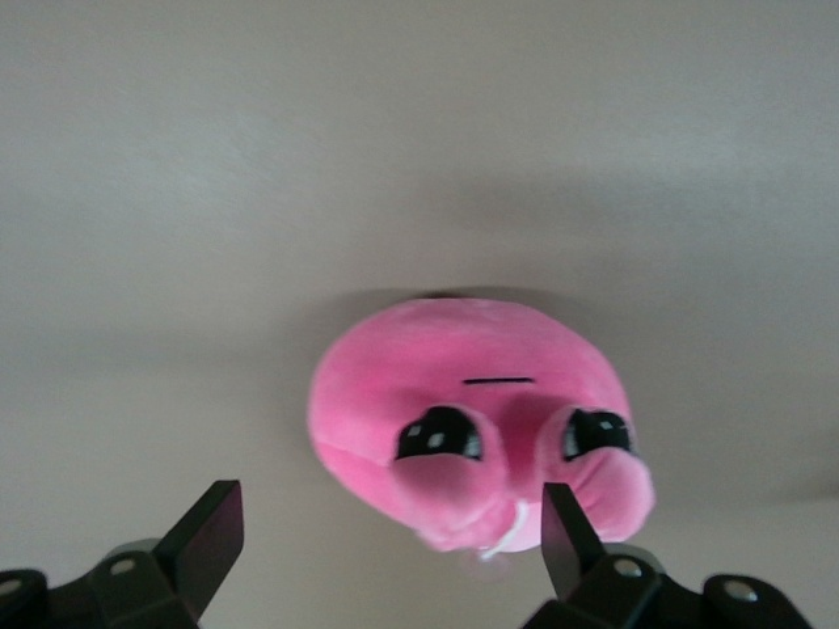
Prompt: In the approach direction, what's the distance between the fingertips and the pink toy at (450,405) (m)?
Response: Approx. 0.061 meters

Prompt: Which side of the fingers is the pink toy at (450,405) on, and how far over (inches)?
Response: 0.9 inches to the right

